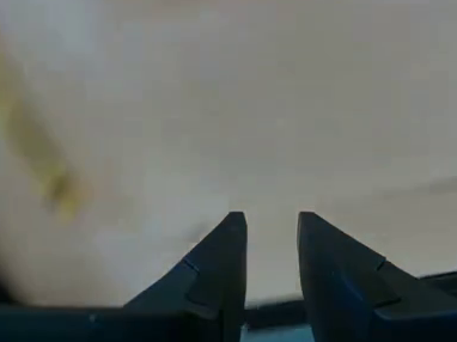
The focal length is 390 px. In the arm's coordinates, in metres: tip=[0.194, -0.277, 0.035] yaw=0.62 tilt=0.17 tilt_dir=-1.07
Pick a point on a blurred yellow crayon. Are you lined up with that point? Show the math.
Blurred yellow crayon: at (0, 103)
Spot straight below the gripper: (269, 150)
Offset right in the image ≈ -0.105 m
Offset up in the image ≈ 0.018 m
Image right, in the arm's axes = (cos(yaw), sin(yaw)) = (cos(0.62), sin(0.62)) = (0.814, 0.581)
Image up, in the arm's axes = (-sin(yaw), cos(yaw)) = (-0.581, 0.814)
Move = offset right × image right + offset up × image up = -0.105 × (0.814, 0.581) + 0.018 × (-0.581, 0.814) = (-0.096, -0.046) m
Goal = tip + move = (0.194, -0.277) + (-0.096, -0.046) = (0.098, -0.323) m
Length of the move = √((-0.096)² + (-0.046)²) = 0.106 m
Lined up (within 0.02 m)? 0.106 ≥ 0.02, so no
